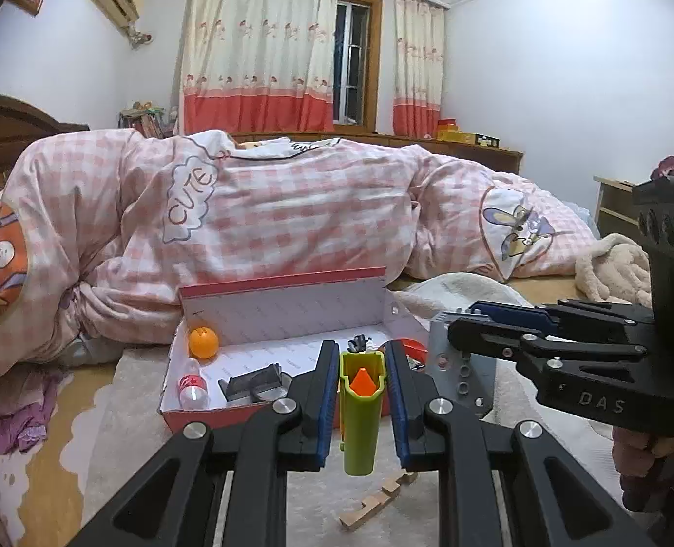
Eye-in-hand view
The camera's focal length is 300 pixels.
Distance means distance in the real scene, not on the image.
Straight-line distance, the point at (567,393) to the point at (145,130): 268 centimeters.
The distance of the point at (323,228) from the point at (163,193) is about 23 centimeters.
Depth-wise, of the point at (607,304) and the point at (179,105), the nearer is the point at (607,304).
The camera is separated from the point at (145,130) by 184 centimeters.
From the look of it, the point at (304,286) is 38 centimeters from the camera.
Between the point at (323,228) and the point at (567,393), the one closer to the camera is the point at (567,393).
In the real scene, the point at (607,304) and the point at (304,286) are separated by 33 centimeters, point to point.
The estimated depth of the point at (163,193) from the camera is 35 centimeters.
